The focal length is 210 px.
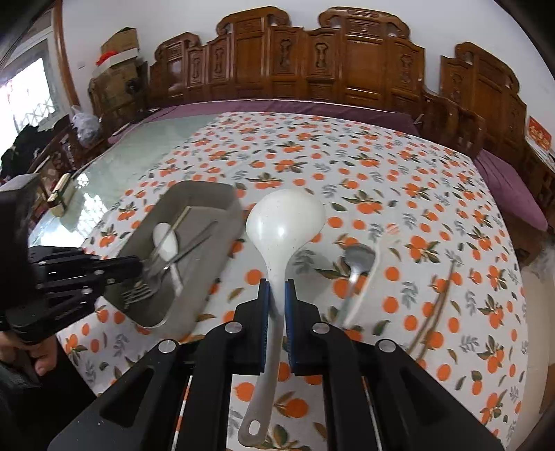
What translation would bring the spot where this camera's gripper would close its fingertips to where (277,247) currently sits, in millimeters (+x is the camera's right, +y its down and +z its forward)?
(0, -28, 8)

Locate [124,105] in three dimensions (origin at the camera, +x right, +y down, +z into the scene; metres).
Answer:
(-1.290, -1.093, 1.213)

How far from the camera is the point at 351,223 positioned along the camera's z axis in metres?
0.29

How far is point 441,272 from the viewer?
0.22 m

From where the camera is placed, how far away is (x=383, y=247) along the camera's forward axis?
0.859ft

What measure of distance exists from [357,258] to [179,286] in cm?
22.3

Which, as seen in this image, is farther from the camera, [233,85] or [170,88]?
[170,88]

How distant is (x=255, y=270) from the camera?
25.8 cm

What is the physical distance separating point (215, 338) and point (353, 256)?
0.22m

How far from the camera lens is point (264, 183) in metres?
0.36

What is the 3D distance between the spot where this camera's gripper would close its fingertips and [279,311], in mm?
15

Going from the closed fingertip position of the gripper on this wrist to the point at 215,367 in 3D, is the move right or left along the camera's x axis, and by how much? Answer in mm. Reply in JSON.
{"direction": "left", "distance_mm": 21}

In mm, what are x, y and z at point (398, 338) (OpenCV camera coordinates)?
(133, 113, 184)

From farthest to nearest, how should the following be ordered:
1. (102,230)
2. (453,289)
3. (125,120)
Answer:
(125,120), (102,230), (453,289)

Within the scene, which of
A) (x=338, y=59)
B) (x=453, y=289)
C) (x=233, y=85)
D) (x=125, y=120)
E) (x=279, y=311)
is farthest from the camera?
(x=125, y=120)

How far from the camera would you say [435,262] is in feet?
0.77

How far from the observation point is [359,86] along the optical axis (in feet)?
2.99

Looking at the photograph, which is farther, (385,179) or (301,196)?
(385,179)

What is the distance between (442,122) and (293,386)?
863 mm

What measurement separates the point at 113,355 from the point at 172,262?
16.1cm

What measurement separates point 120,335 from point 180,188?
0.24m

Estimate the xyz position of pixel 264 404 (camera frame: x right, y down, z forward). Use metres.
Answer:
(-0.007, 0.097, 0.093)

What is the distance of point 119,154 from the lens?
1.975 feet

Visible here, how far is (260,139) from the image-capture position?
1.588 ft

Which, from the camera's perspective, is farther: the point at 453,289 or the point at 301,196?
the point at 453,289

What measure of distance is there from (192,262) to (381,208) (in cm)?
29.2

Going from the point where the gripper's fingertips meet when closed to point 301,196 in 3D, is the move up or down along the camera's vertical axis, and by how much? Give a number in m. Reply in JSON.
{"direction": "up", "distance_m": 0.064}
